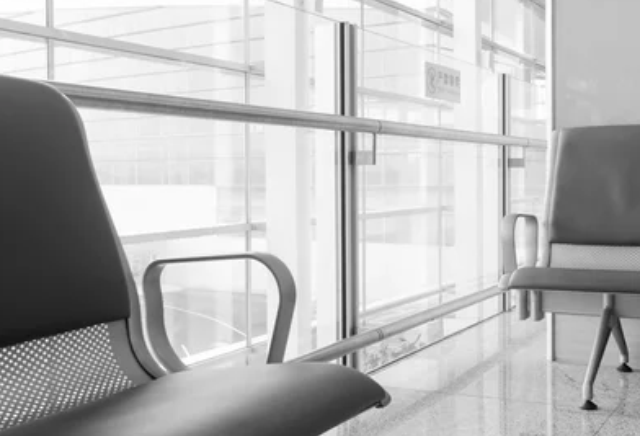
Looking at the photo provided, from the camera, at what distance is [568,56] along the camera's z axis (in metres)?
3.63

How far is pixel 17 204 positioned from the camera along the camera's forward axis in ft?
4.86

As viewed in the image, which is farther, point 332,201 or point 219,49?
point 219,49

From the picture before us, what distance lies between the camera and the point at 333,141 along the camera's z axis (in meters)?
3.30

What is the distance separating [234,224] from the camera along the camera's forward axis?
4.19 m

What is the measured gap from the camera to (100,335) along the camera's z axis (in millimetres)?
1639

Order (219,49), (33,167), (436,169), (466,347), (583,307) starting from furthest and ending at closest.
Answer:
(219,49), (436,169), (466,347), (583,307), (33,167)

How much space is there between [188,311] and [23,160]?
3.22m

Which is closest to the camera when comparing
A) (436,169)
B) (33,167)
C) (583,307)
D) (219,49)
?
(33,167)

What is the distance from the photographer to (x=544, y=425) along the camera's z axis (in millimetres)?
2773

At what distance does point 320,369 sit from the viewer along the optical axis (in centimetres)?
151

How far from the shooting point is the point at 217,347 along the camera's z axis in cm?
413

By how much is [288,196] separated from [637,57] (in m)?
1.53

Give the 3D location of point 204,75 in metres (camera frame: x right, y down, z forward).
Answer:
(-0.77, -0.96, 5.95)

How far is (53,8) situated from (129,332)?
424 centimetres

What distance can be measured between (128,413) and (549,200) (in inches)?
94.7

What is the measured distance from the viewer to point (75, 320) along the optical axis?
60.0 inches

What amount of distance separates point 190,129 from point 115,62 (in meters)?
0.85

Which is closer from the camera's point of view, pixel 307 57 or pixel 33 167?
pixel 33 167

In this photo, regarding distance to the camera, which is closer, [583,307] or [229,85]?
[583,307]

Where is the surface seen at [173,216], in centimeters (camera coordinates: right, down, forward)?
(-74, -1, 451)

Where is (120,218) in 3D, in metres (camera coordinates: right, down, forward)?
(-0.67, 0.00, 3.00)

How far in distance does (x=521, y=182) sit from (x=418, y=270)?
0.98 m
